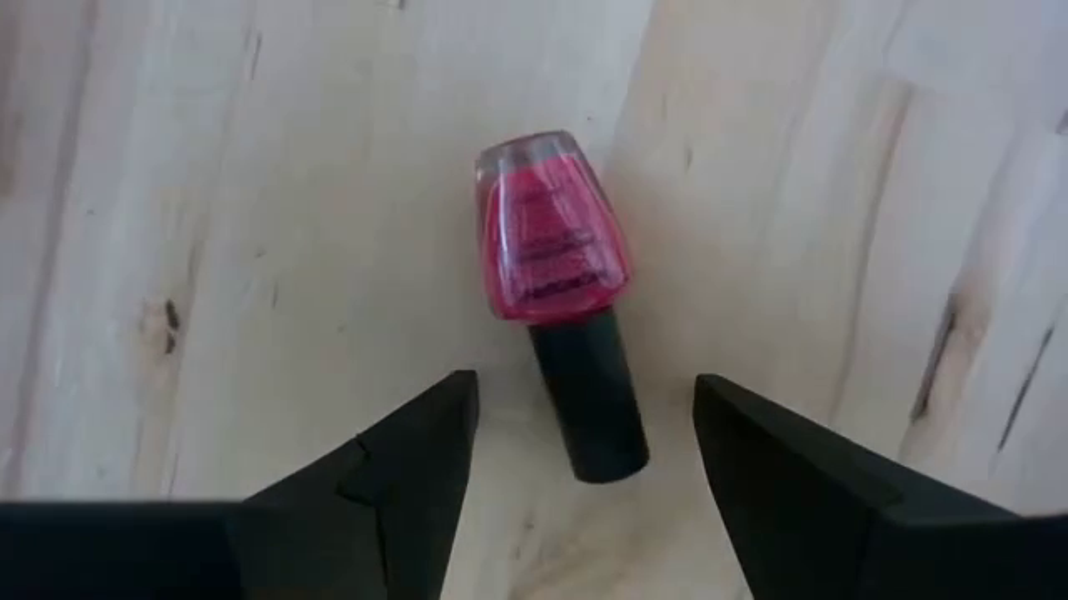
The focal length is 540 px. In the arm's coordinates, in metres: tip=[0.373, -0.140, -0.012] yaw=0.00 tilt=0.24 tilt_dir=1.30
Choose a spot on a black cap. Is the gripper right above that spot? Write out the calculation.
Black cap: pixel (596, 400)
Going straight down, the gripper lands at: (588, 392)
Error right in the image ≈ -0.001 m
Error up in the image ≈ 0.002 m
Image right, in the arm's axes = (cos(yaw), sin(yaw)) = (cos(0.00), sin(0.00)) = (1.000, 0.000)
Image up, in the arm's axes = (-sin(yaw), cos(yaw)) = (0.000, 1.000)
Move = error right × image right + error up × image up = -0.001 × (1.000, 0.000) + 0.002 × (0.000, 1.000) = (-0.001, 0.002) m
Goal = tip + move = (0.373, -0.140) + (-0.001, 0.002) = (0.372, -0.138) m
Distance to move = √((-0.001)² + 0.002²) = 0.002 m
Lined up (within 0.02 m)? 0.002 < 0.02, so yes
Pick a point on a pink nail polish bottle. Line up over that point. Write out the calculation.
Pink nail polish bottle: pixel (554, 249)
Going straight down, the gripper lands at: (588, 392)
Error right in the image ≈ -0.009 m
Error up in the image ≈ 0.029 m
Image right, in the arm's axes = (cos(yaw), sin(yaw)) = (cos(0.00), sin(0.00)) = (1.000, 0.000)
Image up, in the arm's axes = (-sin(yaw), cos(yaw)) = (0.000, 1.000)
Move = error right × image right + error up × image up = -0.009 × (1.000, 0.000) + 0.029 × (0.000, 1.000) = (-0.009, 0.029) m
Goal = tip + move = (0.373, -0.140) + (-0.009, 0.029) = (0.364, -0.111) m
Distance to move = √((-0.009)² + 0.029²) = 0.030 m
Lined up before moving (within 0.02 m)? 0.030 ≥ 0.02, so no
